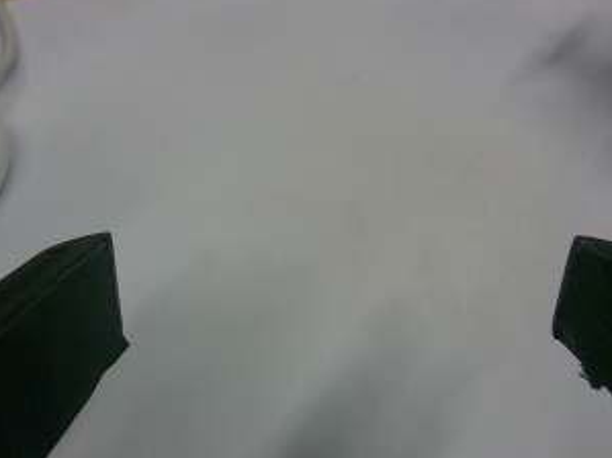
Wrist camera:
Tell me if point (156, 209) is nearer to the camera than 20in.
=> Yes.
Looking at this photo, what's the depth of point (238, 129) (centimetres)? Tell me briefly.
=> The depth of point (238, 129) is 25.8cm.
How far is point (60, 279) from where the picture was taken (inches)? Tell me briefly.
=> Measured from the camera, point (60, 279) is 2.7in away.
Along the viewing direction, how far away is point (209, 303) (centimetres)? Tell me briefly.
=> The range from the camera to point (209, 303) is 18.7cm.
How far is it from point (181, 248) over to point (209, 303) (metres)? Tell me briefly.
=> In the real scene, point (181, 248) and point (209, 303) are separated by 0.032m, point to point.
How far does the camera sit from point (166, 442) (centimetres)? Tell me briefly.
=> The camera sees point (166, 442) at a depth of 15.2cm.
